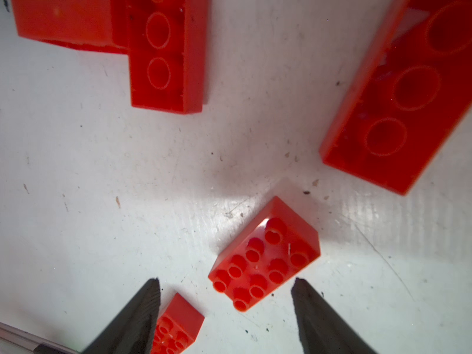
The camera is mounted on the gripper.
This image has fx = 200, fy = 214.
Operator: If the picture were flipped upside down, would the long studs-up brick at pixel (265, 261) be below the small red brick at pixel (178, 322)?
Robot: yes
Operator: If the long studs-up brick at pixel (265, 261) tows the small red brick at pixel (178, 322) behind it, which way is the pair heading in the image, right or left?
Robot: right
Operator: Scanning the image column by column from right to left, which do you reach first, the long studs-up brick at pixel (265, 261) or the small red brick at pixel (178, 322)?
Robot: the long studs-up brick
